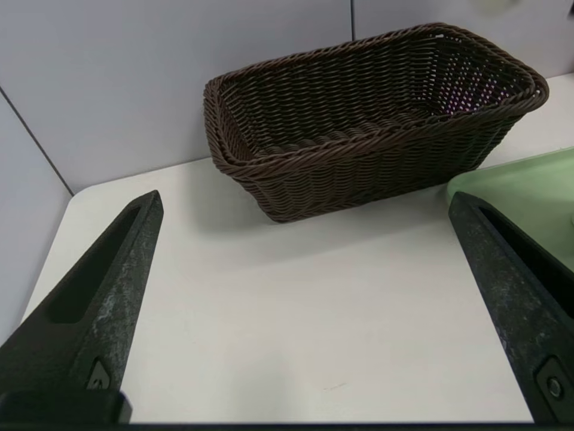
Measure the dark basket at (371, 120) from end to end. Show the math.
Actual size ~ 29.2 cm
Endpoints: (211, 157), (544, 78)
Apparent size = sqrt((544 - 211)**2 + (157 - 78)**2) = 342 px
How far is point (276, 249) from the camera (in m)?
0.375
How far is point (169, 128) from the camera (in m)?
0.489
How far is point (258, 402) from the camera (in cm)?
27.2
